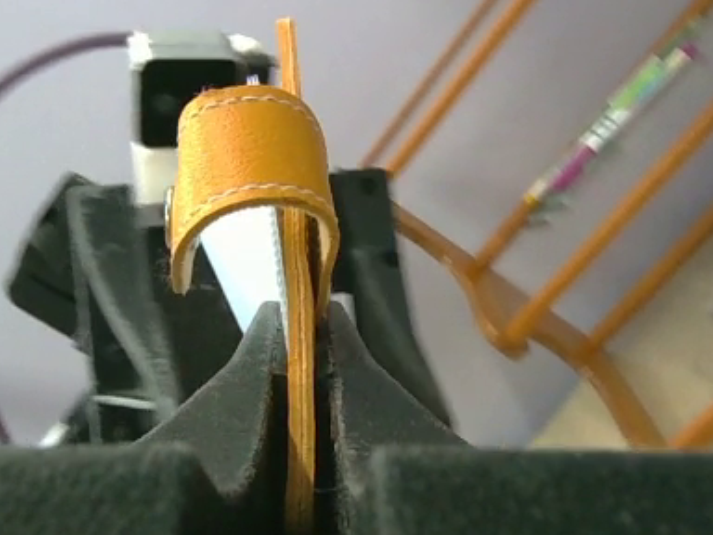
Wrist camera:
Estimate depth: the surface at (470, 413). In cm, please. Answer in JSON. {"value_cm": 74.7}
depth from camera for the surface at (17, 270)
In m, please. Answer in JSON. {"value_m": 0.334}
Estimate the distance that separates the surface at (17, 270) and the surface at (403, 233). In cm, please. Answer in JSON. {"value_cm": 34.6}
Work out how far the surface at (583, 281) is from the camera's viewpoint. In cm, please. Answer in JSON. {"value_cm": 68.9}
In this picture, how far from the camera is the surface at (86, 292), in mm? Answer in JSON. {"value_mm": 254}
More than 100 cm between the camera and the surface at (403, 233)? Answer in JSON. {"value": false}
